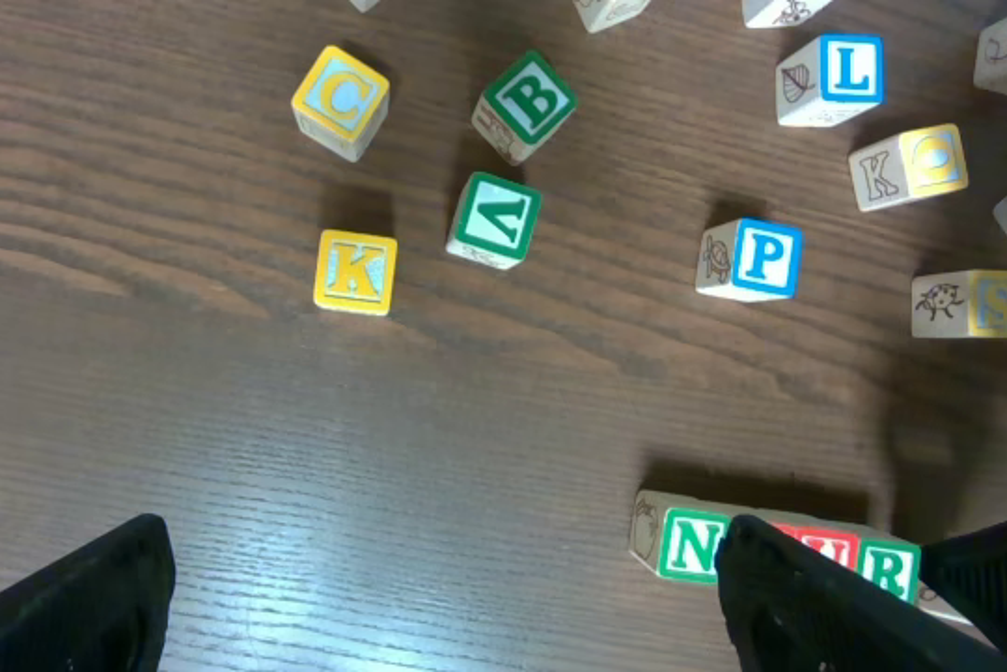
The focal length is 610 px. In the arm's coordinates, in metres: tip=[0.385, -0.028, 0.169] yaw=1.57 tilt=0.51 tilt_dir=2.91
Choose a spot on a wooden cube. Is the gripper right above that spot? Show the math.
Wooden cube: pixel (832, 75)
Going straight down, the gripper lands at: (387, 428)
Error right in the image ≈ 0.191 m
Error up in the image ≈ 0.156 m
Image right, in the arm's axes = (cos(yaw), sin(yaw)) = (cos(1.57), sin(1.57)) = (0.001, 1.000)
Image up, in the arm's axes = (-sin(yaw), cos(yaw)) = (-1.000, 0.001)
Move = error right × image right + error up × image up = 0.191 × (0.001, 1.000) + 0.156 × (-1.000, 0.001) = (-0.156, 0.191) m
New position = tip + move = (0.385, -0.028) + (-0.156, 0.191) = (0.229, 0.163) m
Length of the move = √((-0.156)² + 0.191²) = 0.247 m
Lined up (within 0.02 m)? 0.247 ≥ 0.02, so no
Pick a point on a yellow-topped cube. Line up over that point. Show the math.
Yellow-topped cube: pixel (355, 260)
Going straight down, the gripper lands at: (387, 428)
Error right in the image ≈ -0.015 m
Error up in the image ≈ 0.069 m
Image right, in the arm's axes = (cos(yaw), sin(yaw)) = (cos(1.57), sin(1.57)) = (0.001, 1.000)
Image up, in the arm's axes = (-sin(yaw), cos(yaw)) = (-1.000, 0.001)
Move = error right × image right + error up × image up = -0.015 × (0.001, 1.000) + 0.069 × (-1.000, 0.001) = (-0.069, -0.015) m
New position = tip + move = (0.385, -0.028) + (-0.069, -0.015) = (0.316, -0.043) m
Length of the move = √((-0.069)² + (-0.015)²) = 0.071 m
Lined up to begin with (within 0.02 m)? 0.071 ≥ 0.02, so no
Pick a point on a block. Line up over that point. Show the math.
Block: pixel (344, 96)
Going straight down, the gripper lands at: (387, 428)
Error right in the image ≈ -0.020 m
Error up in the image ≈ 0.135 m
Image right, in the arm's axes = (cos(yaw), sin(yaw)) = (cos(1.57), sin(1.57)) = (0.001, 1.000)
Image up, in the arm's axes = (-sin(yaw), cos(yaw)) = (-1.000, 0.001)
Move = error right × image right + error up × image up = -0.020 × (0.001, 1.000) + 0.135 × (-1.000, 0.001) = (-0.135, -0.020) m
New position = tip + move = (0.385, -0.028) + (-0.135, -0.020) = (0.250, -0.048) m
Length of the move = √((-0.135)² + (-0.020)²) = 0.136 m
Lined up to begin with (within 0.02 m)? 0.136 ≥ 0.02, so no
